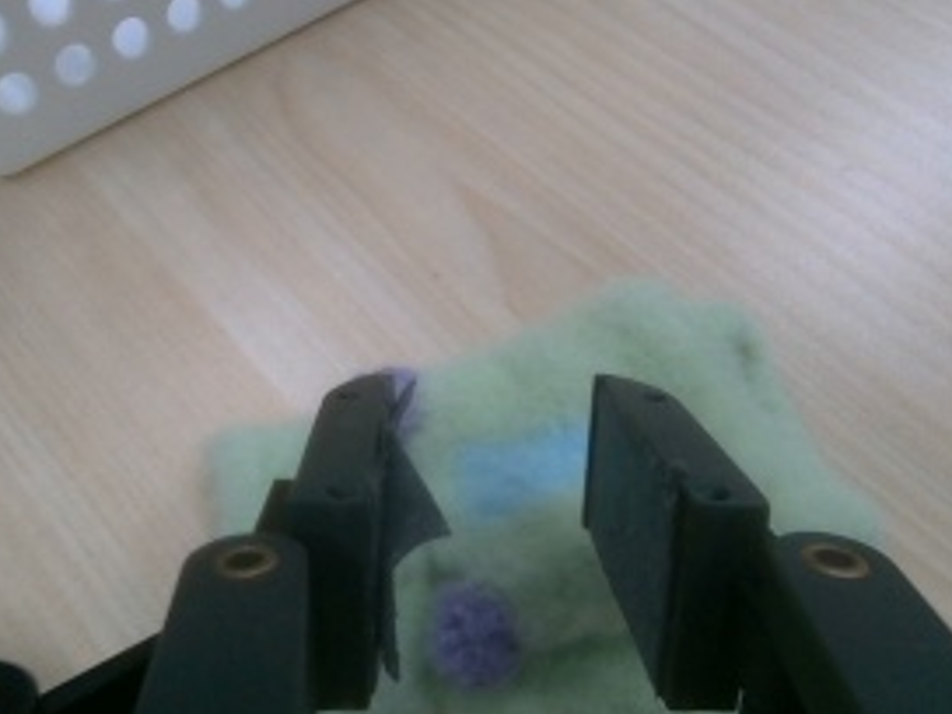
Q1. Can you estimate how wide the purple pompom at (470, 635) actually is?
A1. 0.013 meters

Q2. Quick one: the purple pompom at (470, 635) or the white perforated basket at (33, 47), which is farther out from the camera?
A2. The white perforated basket

